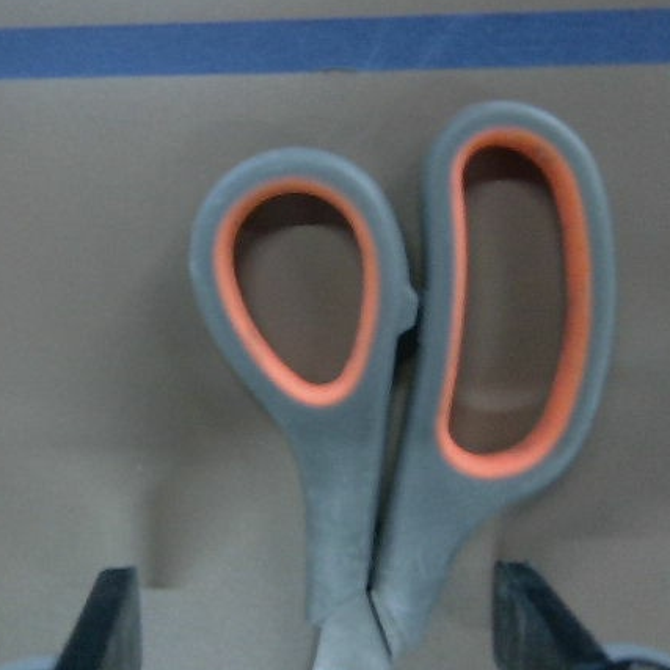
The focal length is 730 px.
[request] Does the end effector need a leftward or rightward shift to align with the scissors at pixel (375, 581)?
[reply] right
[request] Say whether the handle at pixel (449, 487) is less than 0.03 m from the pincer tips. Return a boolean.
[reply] false
